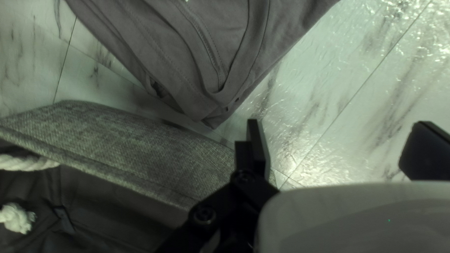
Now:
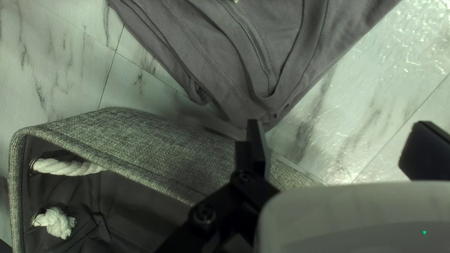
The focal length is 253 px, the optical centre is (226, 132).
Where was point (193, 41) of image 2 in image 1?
[147, 37]
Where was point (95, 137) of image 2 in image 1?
[50, 132]
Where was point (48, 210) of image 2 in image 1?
[4, 206]
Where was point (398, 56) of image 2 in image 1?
[332, 55]
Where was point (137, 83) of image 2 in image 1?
[93, 76]
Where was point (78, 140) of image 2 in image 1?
[32, 137]
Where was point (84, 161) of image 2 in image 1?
[40, 156]
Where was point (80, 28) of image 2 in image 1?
[29, 18]
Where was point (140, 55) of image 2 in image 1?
[95, 48]
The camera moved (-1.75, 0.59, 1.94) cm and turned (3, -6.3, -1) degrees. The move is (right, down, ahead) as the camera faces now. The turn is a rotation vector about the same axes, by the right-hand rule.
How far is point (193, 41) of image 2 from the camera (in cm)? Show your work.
Match in image 1: (147, 37)
Lens distortion: small
Without the rotation = (147, 37) rotated by (-3, 6.3, 1) degrees = (179, 53)
Shift in x = 179 - 193 = -14 px
Pixels from centre = 179 - 226 = -47 px
Depth = (focal length × move right - pixels from centre × move ahead) / shift = (253 × (-1.75) - (-47) × 1.94) / (-14) = (-442.75 - (-91.18)) / (-14) = -351.57 / (-14) = 25.1 cm
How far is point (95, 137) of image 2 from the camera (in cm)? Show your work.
Match in image 1: (50, 132)
Lens distortion: small
Without the rotation = (50, 132) rotated by (-3, 6.3, 1) degrees = (88, 142)
Shift in x = 88 - 95 = -7 px, too small to triangulate
Depth by eye ≈ 22.4 cm
